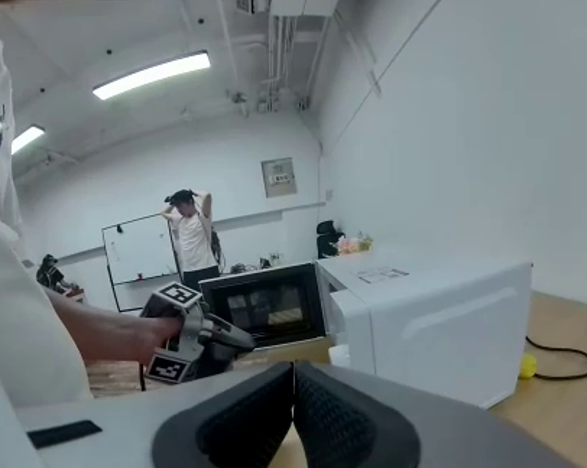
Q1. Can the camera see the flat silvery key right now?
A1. no

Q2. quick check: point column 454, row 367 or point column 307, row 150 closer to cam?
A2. point column 454, row 367

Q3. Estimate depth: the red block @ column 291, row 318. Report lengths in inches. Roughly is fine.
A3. not in this picture

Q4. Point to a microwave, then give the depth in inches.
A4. column 438, row 318, 8in

